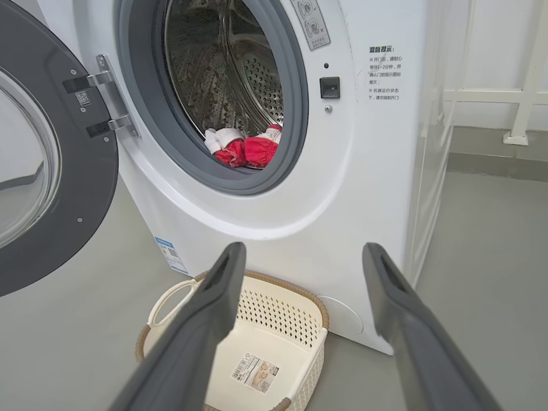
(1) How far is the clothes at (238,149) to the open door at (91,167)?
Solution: 259 millimeters
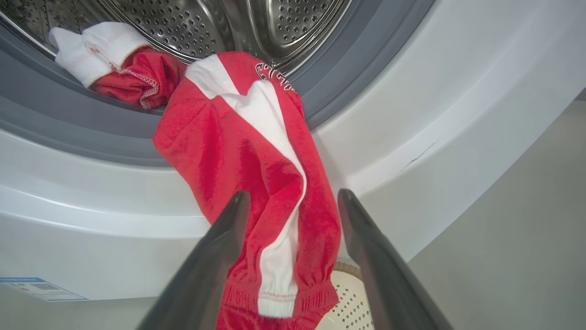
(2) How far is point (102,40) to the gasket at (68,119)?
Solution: 73 millimeters
